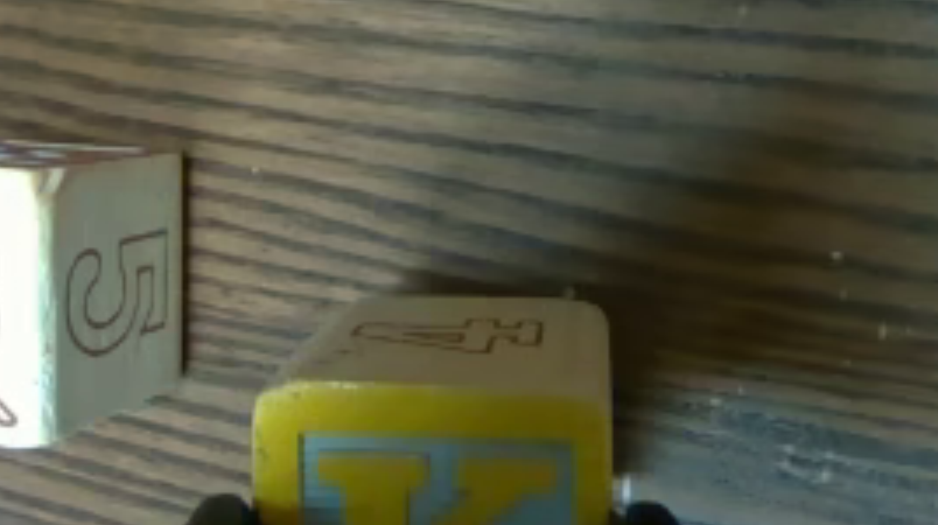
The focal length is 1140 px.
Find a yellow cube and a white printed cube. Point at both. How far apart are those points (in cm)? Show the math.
Yellow cube: at (435, 414), depth ≈ 8.3 cm
White printed cube: at (8, 243), depth ≈ 12.0 cm
Difference across the image ≈ 4.7 cm
Depth difference = 12.0 - 8.3 = 3.7 cm
Straight-line distance = sqrt(difference across the image^2 + depth difference^2) = sqrt(4.7^2 + 3.7^2) = 6.0 cm
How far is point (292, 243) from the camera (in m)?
0.142
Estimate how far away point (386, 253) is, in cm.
13.8
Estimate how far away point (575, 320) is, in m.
0.119
